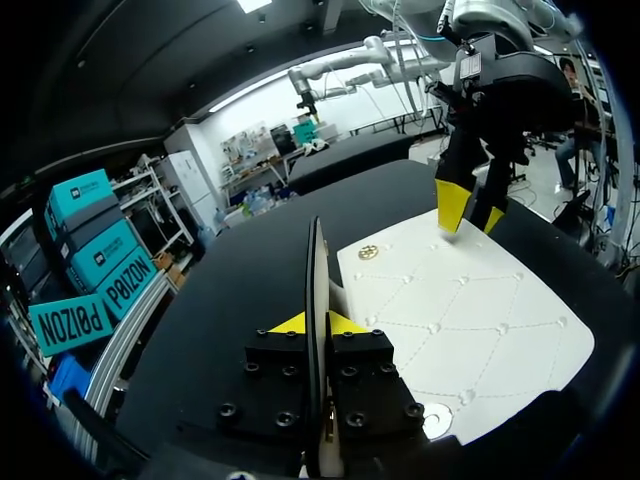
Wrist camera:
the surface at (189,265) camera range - 321.0 centimeters
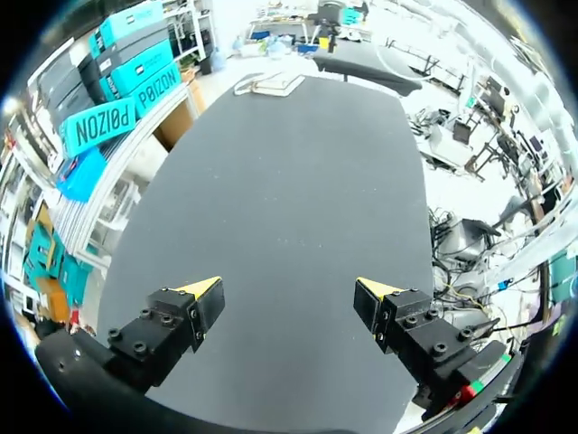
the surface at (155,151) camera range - 100.8 centimeters
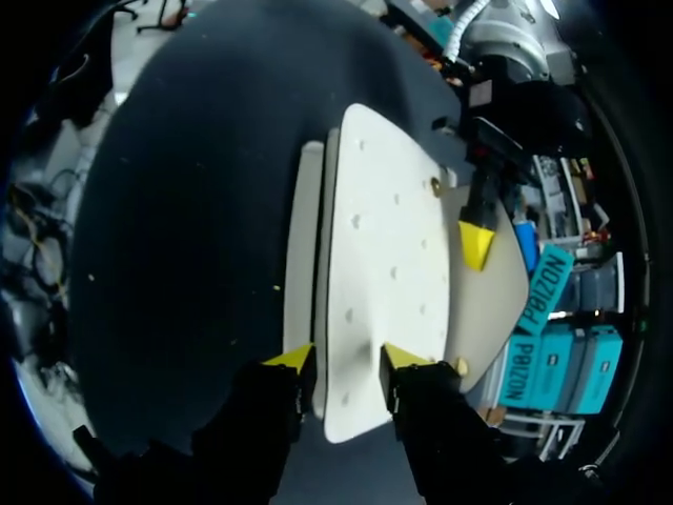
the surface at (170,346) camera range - 9.2 centimeters
